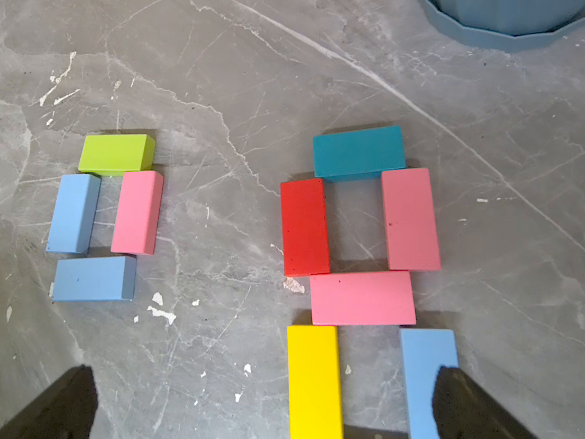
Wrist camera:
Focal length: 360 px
If I'm looking through this camera, how far away is the pink block seen at (353, 298)?
21.8 centimeters
With 30 centimeters more along my pointing direction, would I still be short of the sky blue side block seen at (80, 186)?
nope
whats the distance gripper tips -> the light blue block seen at (87, 279)
21.3 centimeters
Sideways distance, fingertips to the pink block seen at (353, 298)?
5.7 centimeters to the right
